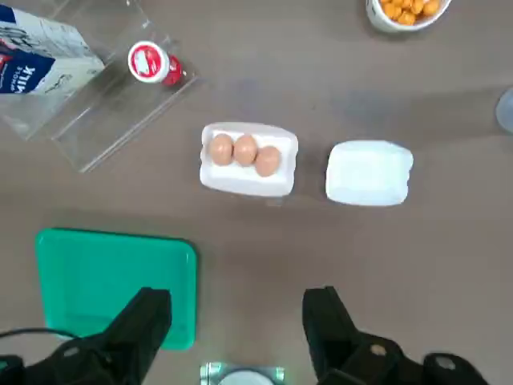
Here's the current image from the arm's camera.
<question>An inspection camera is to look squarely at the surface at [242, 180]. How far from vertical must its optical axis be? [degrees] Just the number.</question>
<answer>8</answer>
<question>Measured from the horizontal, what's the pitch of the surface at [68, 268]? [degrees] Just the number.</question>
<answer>1</answer>
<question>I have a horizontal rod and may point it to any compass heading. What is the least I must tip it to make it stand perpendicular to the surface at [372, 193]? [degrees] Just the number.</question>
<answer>71</answer>
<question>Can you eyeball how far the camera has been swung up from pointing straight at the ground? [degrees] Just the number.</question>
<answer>16</answer>
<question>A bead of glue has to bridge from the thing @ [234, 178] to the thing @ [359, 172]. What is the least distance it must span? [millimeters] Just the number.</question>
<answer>56</answer>
